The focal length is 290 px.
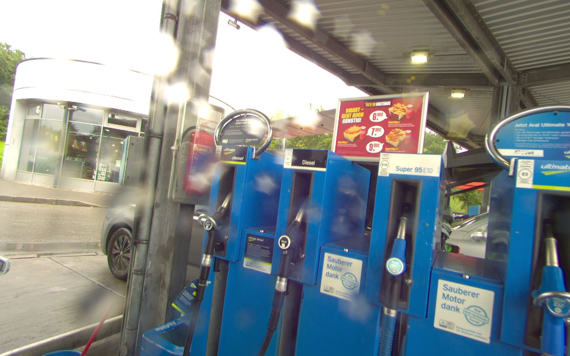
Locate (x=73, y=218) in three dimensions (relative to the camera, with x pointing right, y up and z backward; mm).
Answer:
(-5511, -808, -7581)

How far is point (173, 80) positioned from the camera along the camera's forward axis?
6.66 feet

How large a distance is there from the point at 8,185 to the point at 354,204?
48.0 feet

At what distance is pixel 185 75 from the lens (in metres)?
2.02

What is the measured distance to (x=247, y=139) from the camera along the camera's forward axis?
126 cm

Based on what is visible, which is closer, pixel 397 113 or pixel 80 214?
pixel 397 113

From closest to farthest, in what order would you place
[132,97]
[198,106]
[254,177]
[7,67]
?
[254,177]
[198,106]
[132,97]
[7,67]

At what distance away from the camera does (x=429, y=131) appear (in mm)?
1246

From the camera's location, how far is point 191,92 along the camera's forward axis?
1.97 metres

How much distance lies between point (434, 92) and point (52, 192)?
43.4ft

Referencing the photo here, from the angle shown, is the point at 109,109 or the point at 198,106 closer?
the point at 198,106

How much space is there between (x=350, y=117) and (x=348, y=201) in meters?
0.37

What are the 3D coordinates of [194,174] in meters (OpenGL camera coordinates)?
(-0.56, 0.07, -1.77)

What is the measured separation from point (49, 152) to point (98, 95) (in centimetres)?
833

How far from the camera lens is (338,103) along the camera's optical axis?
133cm

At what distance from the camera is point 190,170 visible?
5.64ft

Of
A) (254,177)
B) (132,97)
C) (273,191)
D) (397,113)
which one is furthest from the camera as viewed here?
(132,97)

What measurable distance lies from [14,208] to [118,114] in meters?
6.59

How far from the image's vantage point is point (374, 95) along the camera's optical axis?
1376mm

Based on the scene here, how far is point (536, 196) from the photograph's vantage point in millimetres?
1001

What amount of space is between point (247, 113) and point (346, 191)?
0.55 metres

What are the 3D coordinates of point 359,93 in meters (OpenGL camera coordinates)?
(0.35, 0.43, -1.41)

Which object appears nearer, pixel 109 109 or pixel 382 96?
pixel 382 96
